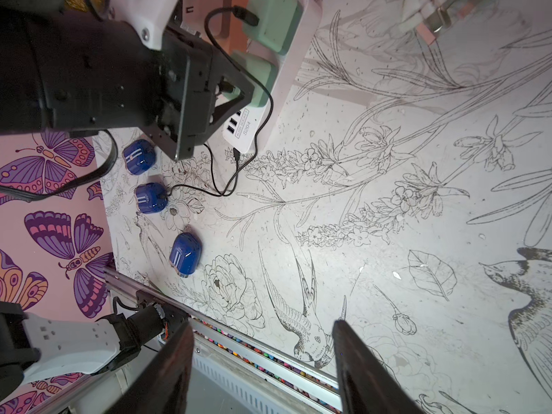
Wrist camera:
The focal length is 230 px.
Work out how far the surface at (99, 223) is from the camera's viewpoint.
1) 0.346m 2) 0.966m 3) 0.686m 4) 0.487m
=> 3
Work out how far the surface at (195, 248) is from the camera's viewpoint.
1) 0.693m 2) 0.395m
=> 2
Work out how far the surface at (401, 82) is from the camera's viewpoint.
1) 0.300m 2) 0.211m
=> 2
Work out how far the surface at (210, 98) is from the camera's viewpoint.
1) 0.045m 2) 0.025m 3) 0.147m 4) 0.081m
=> 3
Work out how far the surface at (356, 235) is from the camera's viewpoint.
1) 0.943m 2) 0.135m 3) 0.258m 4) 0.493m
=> 3
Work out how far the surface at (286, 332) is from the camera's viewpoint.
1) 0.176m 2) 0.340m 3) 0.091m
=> 2
